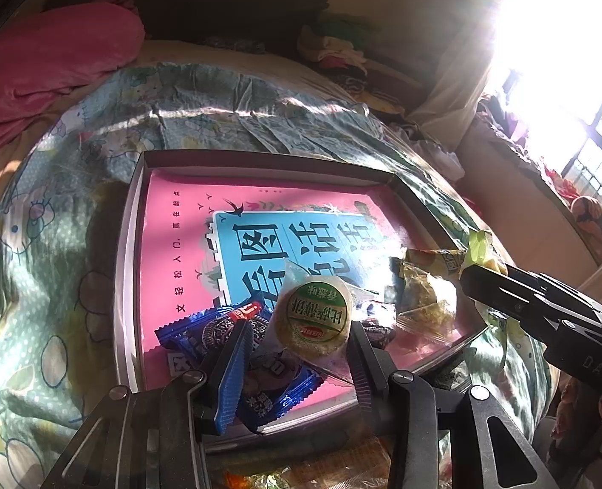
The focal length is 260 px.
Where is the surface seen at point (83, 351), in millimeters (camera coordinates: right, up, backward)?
(-122, -58, -100)

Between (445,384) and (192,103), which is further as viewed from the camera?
(192,103)

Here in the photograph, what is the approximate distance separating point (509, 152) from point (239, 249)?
1828mm

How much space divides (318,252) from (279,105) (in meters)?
0.366

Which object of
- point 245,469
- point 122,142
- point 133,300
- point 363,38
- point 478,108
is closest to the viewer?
point 245,469

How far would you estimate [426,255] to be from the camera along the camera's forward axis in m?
0.230

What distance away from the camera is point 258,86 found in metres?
0.455

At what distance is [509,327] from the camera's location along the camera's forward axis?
261mm

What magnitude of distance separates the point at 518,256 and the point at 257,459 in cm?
169.1

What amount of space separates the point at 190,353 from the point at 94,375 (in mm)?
62

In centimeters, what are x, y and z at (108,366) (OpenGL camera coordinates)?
(-10.4, -6.4, -10.2)

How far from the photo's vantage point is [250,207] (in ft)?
0.759

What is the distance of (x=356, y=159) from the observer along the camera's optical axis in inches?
16.51

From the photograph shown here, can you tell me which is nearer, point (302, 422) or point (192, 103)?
point (302, 422)

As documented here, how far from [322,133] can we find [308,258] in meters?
0.338

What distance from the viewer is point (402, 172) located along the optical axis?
1.519 feet

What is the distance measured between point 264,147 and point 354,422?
31.6 cm

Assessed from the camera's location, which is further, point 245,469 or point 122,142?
point 122,142

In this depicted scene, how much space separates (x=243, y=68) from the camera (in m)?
0.757

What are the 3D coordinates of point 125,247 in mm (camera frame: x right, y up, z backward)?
(-110, 0, -138)

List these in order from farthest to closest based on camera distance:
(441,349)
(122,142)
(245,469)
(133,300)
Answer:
(122,142) > (441,349) > (133,300) > (245,469)

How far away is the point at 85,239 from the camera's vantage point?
0.464 feet

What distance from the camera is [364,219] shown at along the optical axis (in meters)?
0.279
